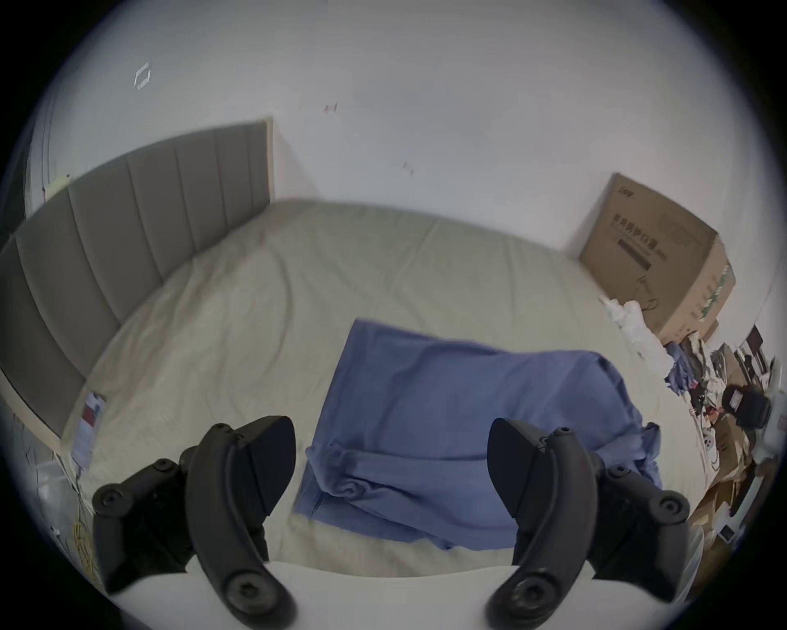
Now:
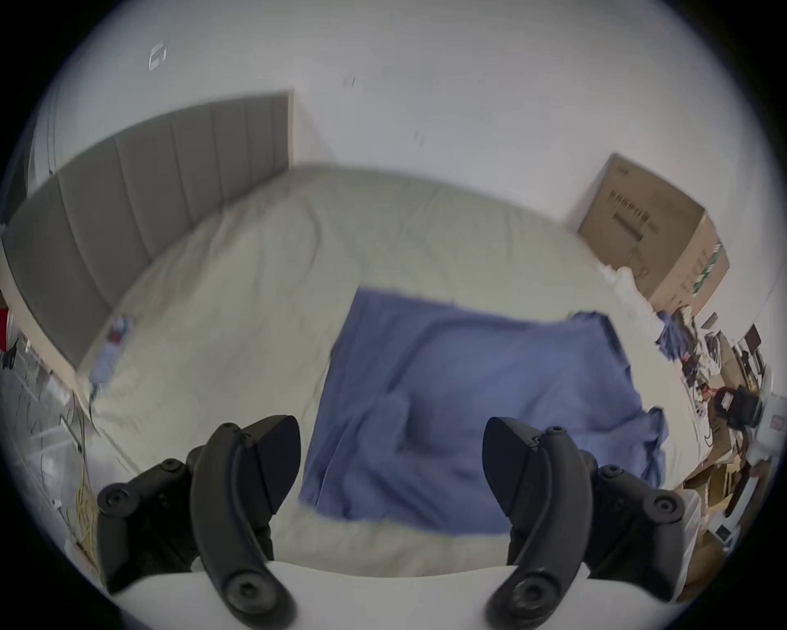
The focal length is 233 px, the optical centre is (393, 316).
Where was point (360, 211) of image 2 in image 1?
[340, 264]
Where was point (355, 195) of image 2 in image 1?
[337, 242]
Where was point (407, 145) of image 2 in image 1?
[395, 176]
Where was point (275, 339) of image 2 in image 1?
hidden
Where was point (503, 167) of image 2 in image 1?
[500, 196]
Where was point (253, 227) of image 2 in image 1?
[220, 288]
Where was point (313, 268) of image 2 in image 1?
[283, 353]
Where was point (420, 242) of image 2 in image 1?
[411, 306]
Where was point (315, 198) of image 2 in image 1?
[291, 248]
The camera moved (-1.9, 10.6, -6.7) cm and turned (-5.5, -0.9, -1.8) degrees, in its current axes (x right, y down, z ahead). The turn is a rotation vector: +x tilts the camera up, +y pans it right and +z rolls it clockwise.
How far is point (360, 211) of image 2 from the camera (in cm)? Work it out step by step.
Match in image 1: (340, 264)
Lens distortion: too large to triangulate
Estimated depth ~ 56.6 cm
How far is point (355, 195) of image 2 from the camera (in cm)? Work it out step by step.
Match in image 1: (337, 242)
Lens distortion: too large to triangulate
Estimated depth ~ 63.9 cm
